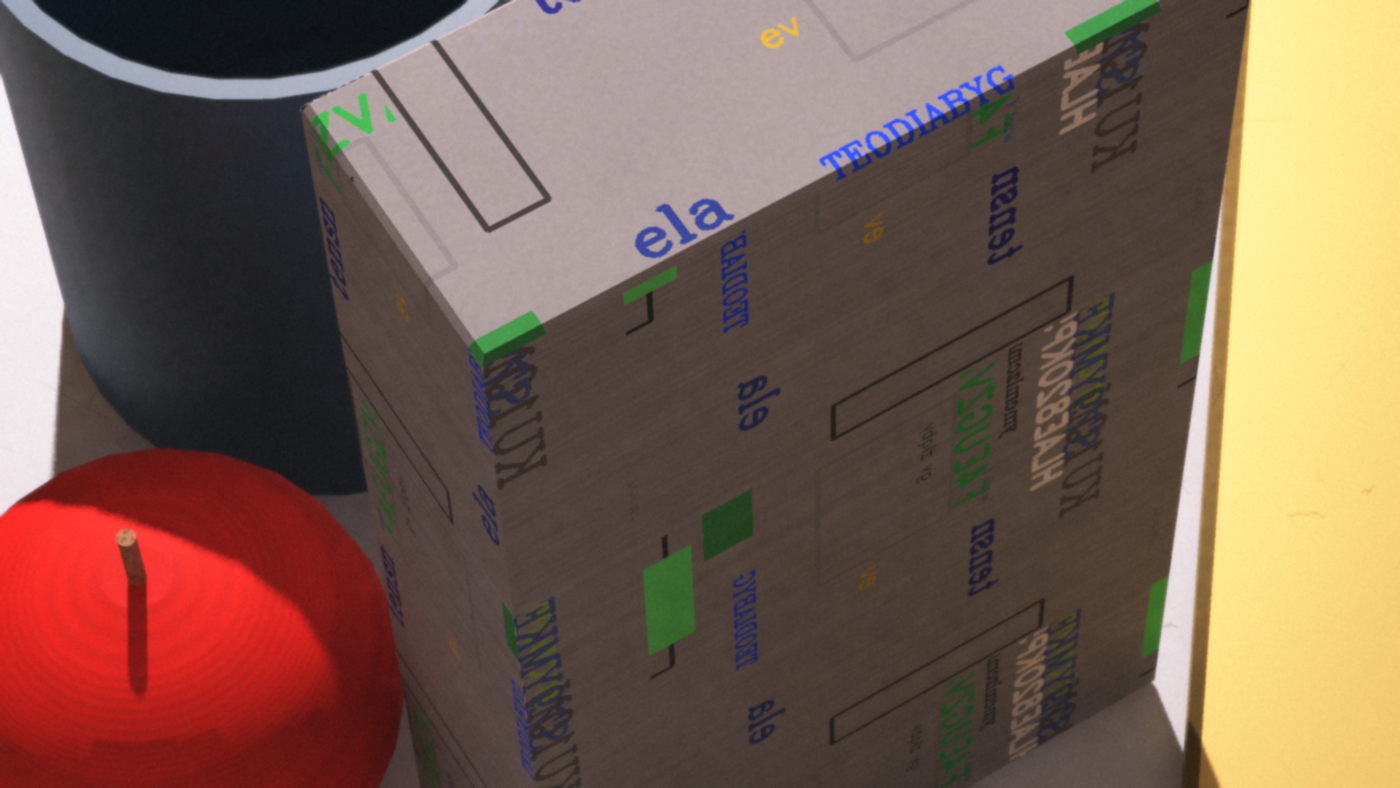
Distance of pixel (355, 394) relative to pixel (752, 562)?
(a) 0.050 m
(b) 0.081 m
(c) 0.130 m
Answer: a
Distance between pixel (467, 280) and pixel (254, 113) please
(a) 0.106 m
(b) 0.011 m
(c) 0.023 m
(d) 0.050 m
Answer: a
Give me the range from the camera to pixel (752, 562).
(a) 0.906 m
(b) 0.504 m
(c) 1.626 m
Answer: b
